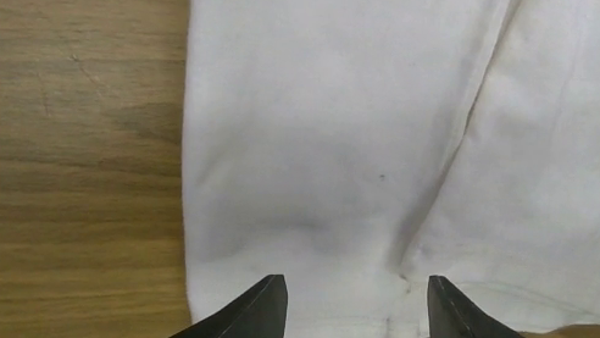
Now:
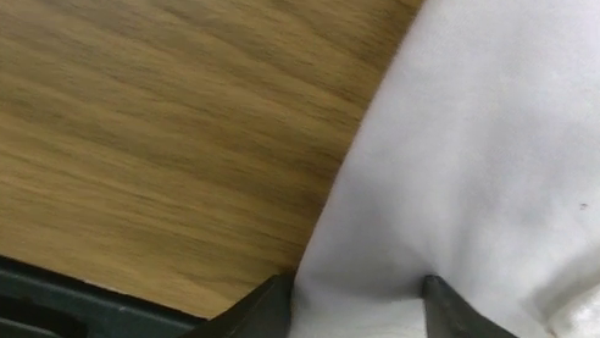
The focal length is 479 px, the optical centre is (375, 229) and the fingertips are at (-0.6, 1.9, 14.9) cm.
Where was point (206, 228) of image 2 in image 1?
[158, 302]
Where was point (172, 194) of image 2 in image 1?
[124, 286]
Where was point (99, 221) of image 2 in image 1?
[77, 326]
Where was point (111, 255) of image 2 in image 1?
out of view
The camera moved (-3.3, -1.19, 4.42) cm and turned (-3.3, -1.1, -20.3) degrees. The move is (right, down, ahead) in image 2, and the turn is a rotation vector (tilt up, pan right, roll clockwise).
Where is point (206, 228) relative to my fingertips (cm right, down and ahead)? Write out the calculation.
Same point in image 1: (158, 302)
Lens distortion: small
With the camera's turn undone = (158, 302) rotated by (3.3, 1.1, 20.3) degrees = (162, 197)
Parallax in x = 162 - 206 = -44 px
Pixels from centre = 162 - 375 = -213 px
Depth = (focal length * move right - pixels from centre * move ahead) / parallax = (479 * (-3.3) - (-213) * 4.42) / (-44) = (-1580.7 - (-941.46)) / (-44) = -639.24 / (-44) = 14.5 cm
Right of the camera = (x - centre x) * depth / focal length = (206 - 375) * 14.5 / 479 = -5.1 cm
Down from the camera = (y - centre y) * depth / focal length = (228 - 229) * 14.5 / 479 = 0.0 cm
Offset = (right, down, depth) - fingertips = (-5.1, 0.0, 14.5) - (-0.6, 1.9, 14.9) = (-4.5, -1.9, -0.4) cm
If I closed now, would that point be between the fingertips? maybe
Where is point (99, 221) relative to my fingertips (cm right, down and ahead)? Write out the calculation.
Same point in image 1: (77, 326)
Lens distortion: small
With the camera's turn undone = (77, 326) rotated by (3.3, 1.1, 20.3) degrees = (80, 192)
Parallax in y = 192 - 221 = -29 px
Pixels from centre = 192 - 229 = -37 px
Depth = (focal length * move down - pixels from centre * move ahead) / parallax = (479 * (-1.19) - (-37) * 4.42) / (-29) = (-570.01 - (-163.54)) / (-29) = -406.47 / (-29) = 14.0 cm
Right of the camera = (x - centre x) * depth / focal length = (99 - 375) * 14.0 / 479 = -8.1 cm
Down from the camera = (y - centre y) * depth / focal length = (221 - 229) * 14.0 / 479 = -0.2 cm
Offset = (right, down, depth) - fingertips = (-8.1, -0.2, 14.0) - (-0.6, 1.9, 14.9) = (-7.5, -2.1, -0.9) cm
If I closed now, would that point be between the fingertips? no
